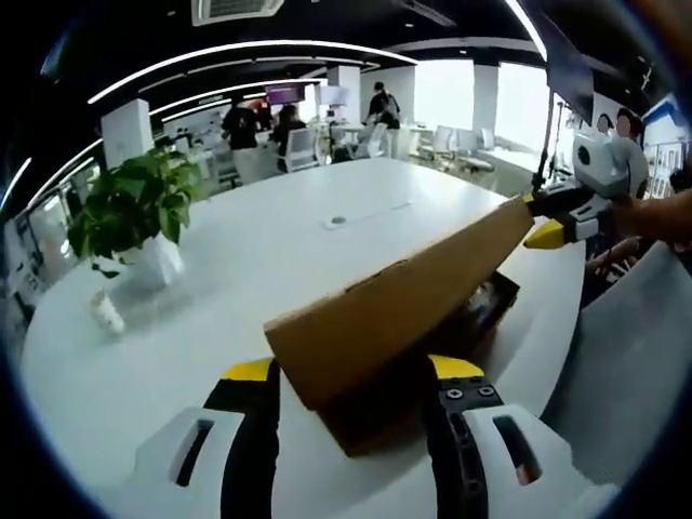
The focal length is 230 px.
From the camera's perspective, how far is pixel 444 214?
0.63 m

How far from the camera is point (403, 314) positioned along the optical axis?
10.6 centimetres

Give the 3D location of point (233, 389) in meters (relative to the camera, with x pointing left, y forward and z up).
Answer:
(0.048, 0.071, -0.052)

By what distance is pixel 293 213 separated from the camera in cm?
64.7

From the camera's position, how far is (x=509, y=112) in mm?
3086

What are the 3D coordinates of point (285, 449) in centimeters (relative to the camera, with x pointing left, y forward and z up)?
(7.6, 18.1, -21.2)

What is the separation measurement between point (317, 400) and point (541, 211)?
1.023ft

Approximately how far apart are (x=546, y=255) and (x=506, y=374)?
1.354ft

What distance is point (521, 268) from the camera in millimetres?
420

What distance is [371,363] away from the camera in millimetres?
93

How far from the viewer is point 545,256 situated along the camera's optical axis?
0.45m

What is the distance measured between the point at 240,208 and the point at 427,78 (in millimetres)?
5793

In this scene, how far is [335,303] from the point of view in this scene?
97 mm

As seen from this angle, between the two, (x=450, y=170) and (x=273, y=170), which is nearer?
(x=273, y=170)

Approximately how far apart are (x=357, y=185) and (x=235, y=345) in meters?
0.70

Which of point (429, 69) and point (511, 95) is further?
point (429, 69)

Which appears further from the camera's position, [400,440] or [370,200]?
[370,200]

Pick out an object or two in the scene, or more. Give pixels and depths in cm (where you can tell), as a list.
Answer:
- potted plant (135,216)
- brown cardboard shoe box lid (400,308)
- big white round table (270,238): 53.8 cm
- small white cup (107,311)
